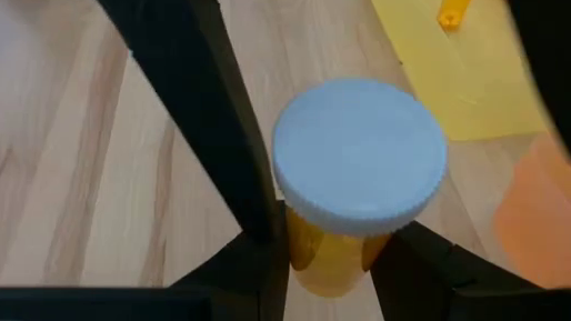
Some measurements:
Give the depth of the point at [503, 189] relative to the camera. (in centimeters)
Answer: 23.3
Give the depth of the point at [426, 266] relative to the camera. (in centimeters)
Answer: 6.6
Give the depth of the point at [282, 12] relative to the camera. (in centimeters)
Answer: 34.9
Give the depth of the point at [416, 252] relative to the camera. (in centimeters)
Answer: 7.1
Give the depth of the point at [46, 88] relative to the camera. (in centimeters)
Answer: 29.6
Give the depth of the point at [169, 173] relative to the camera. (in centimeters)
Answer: 24.6
